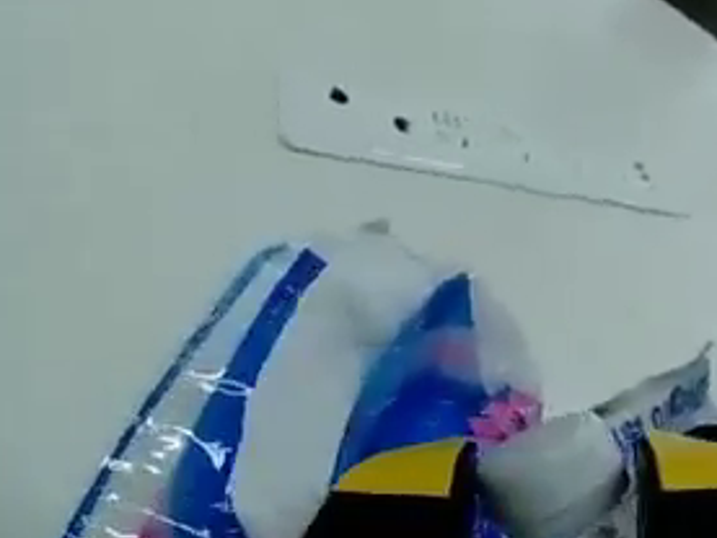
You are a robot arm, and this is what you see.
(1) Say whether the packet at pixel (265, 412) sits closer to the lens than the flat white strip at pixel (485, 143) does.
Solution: Yes.
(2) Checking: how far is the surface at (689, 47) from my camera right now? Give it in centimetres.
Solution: 69.0 centimetres.
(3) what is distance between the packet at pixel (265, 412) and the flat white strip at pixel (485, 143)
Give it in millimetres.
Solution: 188 millimetres.
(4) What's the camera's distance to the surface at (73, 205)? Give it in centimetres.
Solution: 16.1 centimetres.
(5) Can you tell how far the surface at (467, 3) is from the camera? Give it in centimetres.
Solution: 36.8 centimetres.
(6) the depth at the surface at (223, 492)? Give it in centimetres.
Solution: 13.4 centimetres.
